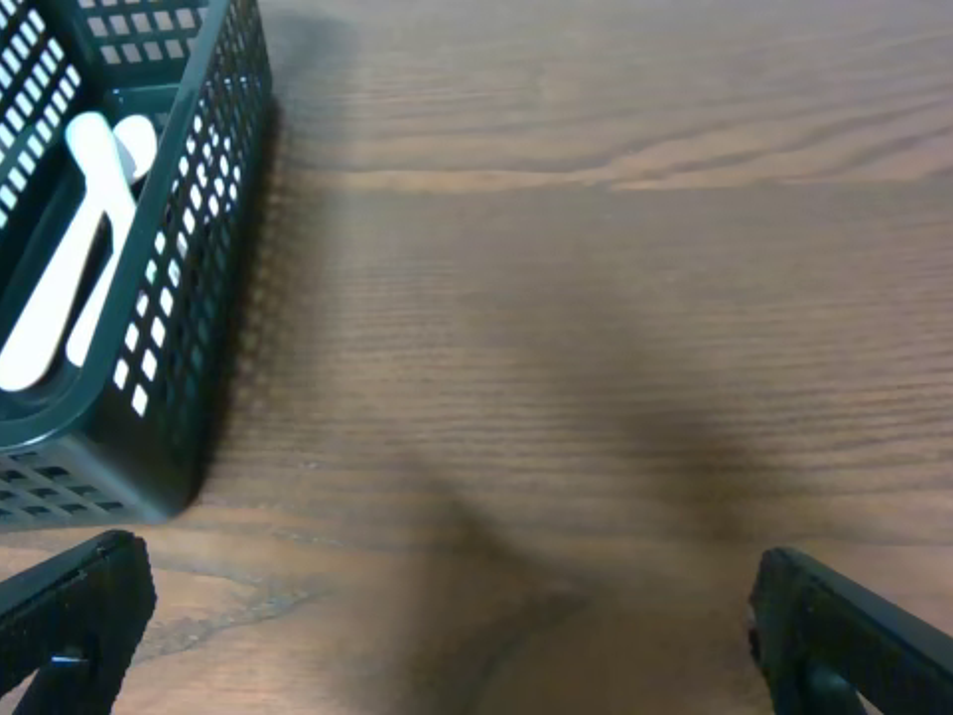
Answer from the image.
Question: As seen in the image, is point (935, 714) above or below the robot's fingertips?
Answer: below

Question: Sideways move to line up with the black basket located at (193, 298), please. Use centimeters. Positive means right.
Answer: -8.6

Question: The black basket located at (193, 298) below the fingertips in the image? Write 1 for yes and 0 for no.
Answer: 0

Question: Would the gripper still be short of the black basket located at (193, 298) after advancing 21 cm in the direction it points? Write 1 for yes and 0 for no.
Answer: 0

